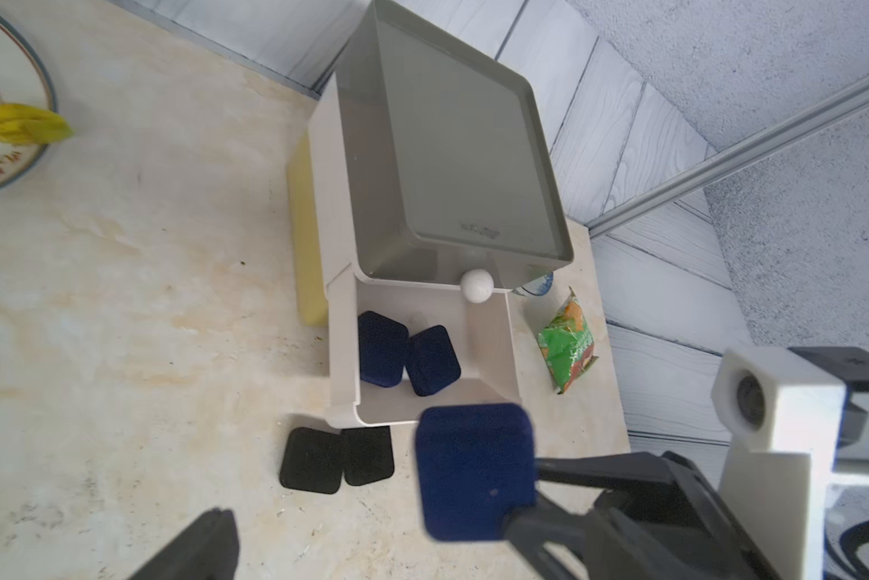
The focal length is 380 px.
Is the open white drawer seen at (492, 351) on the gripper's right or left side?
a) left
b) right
b) right
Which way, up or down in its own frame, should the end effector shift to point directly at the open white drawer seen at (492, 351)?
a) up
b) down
b) down
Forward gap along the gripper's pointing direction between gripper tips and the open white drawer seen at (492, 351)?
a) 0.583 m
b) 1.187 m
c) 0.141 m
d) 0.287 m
d) 0.287 m
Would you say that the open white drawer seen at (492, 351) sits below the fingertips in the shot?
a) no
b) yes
a) no
